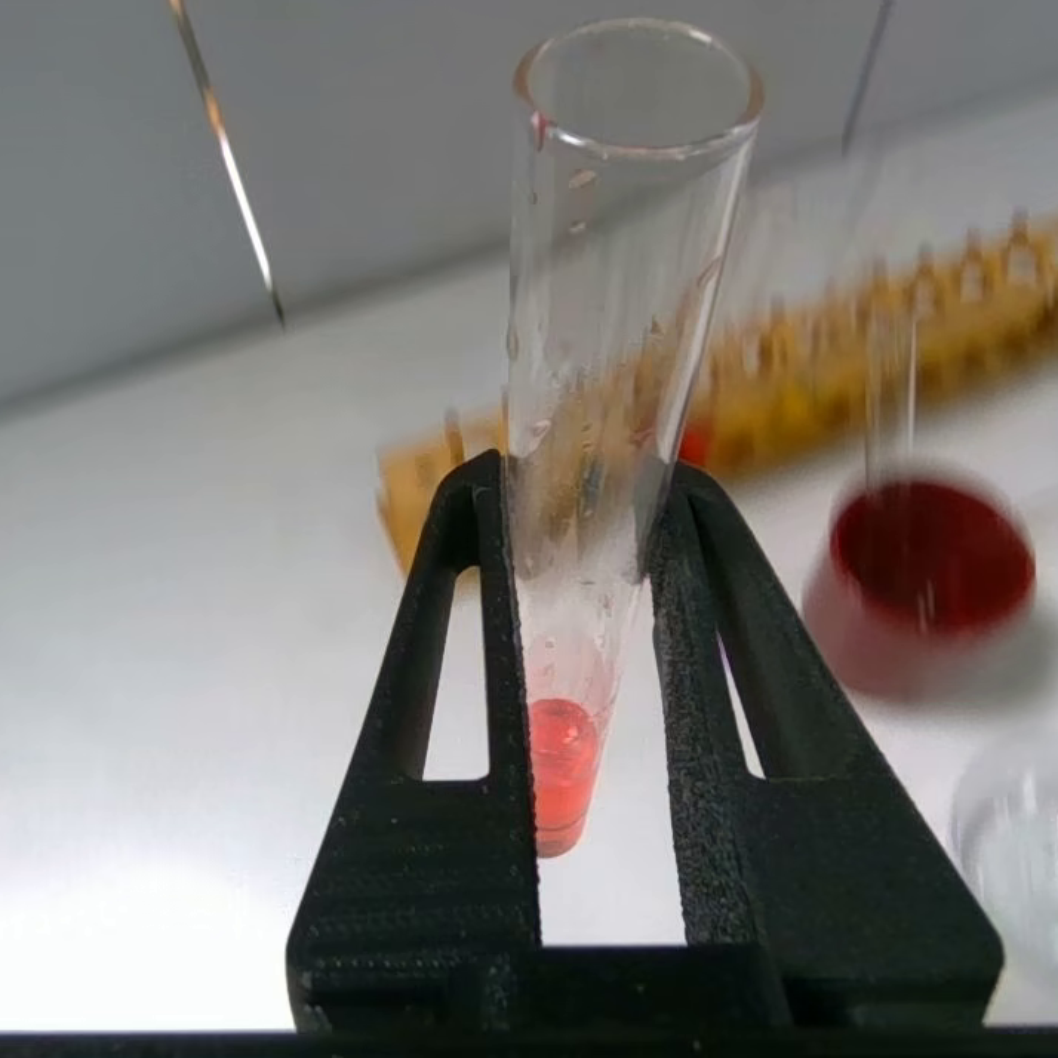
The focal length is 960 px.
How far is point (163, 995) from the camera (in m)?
0.399
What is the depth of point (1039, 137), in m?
0.652
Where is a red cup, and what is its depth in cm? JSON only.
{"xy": [920, 589], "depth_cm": 44.0}
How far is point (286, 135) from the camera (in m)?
0.515
